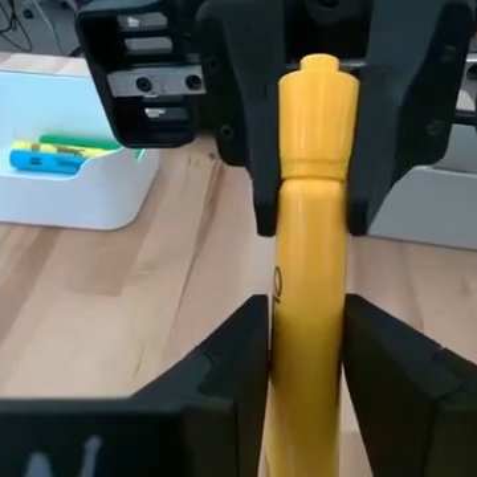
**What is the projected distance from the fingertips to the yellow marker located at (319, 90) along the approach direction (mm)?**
Roughly 9 millimeters

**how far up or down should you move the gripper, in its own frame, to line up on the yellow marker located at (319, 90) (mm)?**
55 millimeters up

